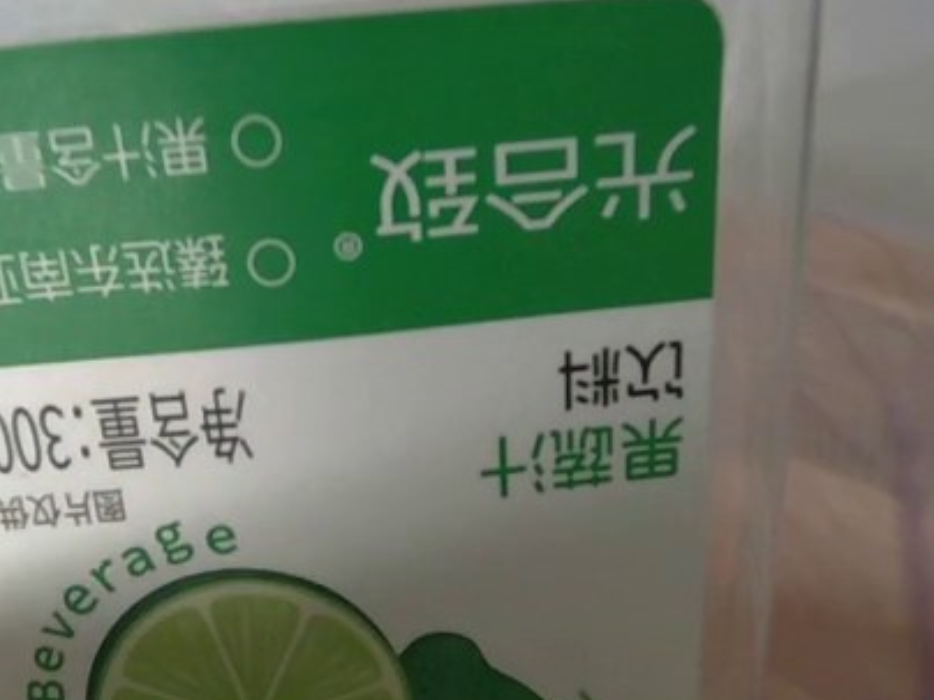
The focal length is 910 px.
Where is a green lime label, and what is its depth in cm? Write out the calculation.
Pixel: (352, 176)
Opposite edges: (258, 27), (287, 340)
Apparent size = sqrt((287 - 258)**2 + (340 - 27)**2) = 314 px
Real size ~ 1.8 cm
Depth = focal length * real size / apparent size = 910 * 1.8 / 314 = 5.2 cm
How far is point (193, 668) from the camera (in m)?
0.062
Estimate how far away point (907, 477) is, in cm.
27.6
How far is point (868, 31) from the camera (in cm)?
32.2
